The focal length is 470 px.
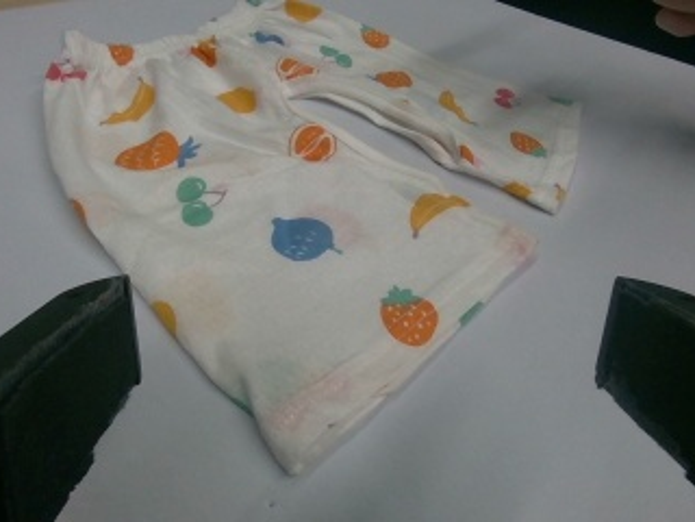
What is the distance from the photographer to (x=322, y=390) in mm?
160

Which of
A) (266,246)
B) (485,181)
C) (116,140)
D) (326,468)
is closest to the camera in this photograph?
(326,468)

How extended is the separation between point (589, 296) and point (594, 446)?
7.8 centimetres

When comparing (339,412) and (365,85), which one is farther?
(365,85)

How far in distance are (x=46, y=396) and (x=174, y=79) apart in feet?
0.870

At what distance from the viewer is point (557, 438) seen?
0.169m

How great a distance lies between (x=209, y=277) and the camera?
188 mm

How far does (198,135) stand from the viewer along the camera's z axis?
252 millimetres

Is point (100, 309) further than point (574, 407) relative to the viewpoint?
No

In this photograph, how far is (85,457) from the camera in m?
0.067

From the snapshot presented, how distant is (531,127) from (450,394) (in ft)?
0.763

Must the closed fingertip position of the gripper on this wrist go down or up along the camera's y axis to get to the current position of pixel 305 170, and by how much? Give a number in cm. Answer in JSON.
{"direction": "up", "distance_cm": 5.5}

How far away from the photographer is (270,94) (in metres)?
0.282

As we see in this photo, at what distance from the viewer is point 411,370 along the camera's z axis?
17.3 cm

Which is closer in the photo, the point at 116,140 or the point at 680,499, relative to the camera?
the point at 680,499

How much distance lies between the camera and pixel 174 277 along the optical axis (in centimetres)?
18.4

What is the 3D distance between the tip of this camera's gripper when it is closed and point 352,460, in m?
0.066

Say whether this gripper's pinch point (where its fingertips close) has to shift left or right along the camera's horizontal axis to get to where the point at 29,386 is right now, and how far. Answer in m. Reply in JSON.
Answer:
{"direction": "left", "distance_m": 0.043}

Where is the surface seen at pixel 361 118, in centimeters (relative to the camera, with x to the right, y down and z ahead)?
(0.9, -9.1, 30.2)

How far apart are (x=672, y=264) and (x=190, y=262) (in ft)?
0.798

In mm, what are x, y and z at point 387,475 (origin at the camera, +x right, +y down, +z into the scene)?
(12, 67, 148)

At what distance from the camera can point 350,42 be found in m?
0.383

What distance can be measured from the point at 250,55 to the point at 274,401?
241 mm

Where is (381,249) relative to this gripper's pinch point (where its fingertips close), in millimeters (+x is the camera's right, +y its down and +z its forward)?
(11, -13, 104)

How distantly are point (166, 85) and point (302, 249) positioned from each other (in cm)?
14.4

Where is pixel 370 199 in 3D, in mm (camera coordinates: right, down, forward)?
(11, -32, 241)

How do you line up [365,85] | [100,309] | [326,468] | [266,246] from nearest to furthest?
[100,309] < [326,468] < [266,246] < [365,85]
